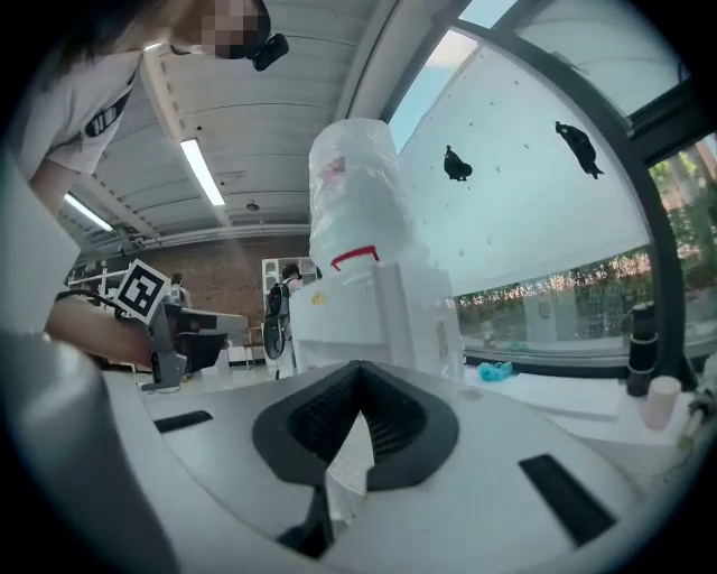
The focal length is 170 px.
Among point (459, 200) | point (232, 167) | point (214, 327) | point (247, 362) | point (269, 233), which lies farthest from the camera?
point (269, 233)

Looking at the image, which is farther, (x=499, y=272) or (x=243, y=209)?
(x=243, y=209)

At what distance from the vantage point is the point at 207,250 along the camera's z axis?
2928 millimetres

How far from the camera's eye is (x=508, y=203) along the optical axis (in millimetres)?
568

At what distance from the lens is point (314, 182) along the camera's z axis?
0.40 metres

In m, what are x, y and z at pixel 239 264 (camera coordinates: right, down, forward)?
(-2.581, -0.381, 3.147)

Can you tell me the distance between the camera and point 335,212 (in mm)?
337

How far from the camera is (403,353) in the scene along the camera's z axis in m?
0.19

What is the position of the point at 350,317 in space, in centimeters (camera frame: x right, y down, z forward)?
(-1.5, 5.3, 24.3)

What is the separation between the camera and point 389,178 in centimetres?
32.3

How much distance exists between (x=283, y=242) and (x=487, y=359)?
3921 millimetres

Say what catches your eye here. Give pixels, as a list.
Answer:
- windowsill [571,396]

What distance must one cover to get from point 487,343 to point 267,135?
3025mm

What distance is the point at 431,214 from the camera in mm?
1040

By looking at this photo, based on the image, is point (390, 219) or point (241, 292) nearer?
point (390, 219)

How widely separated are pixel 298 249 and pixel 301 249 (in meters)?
0.07

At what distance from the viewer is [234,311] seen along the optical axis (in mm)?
2961

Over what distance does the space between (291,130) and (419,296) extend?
8.322ft
